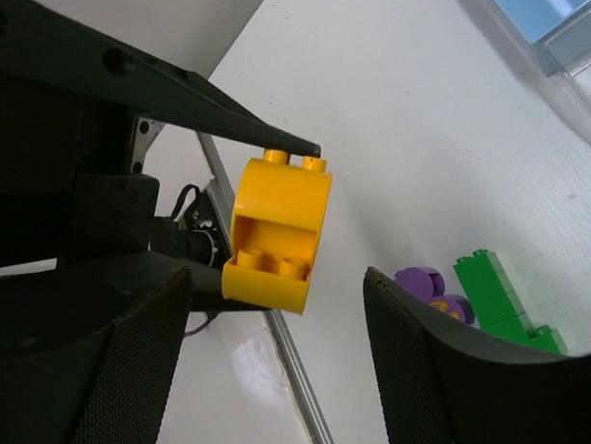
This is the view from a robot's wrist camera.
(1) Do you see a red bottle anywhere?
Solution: No
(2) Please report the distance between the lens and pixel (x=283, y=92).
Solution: Around 55.0 centimetres
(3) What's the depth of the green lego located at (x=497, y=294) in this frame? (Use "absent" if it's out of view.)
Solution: Around 31.9 centimetres
